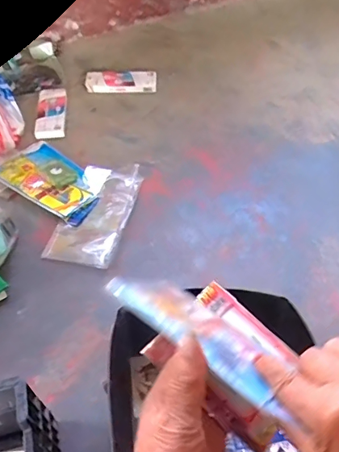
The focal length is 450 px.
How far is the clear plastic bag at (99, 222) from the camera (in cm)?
107.4
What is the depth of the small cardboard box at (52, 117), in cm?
130.1
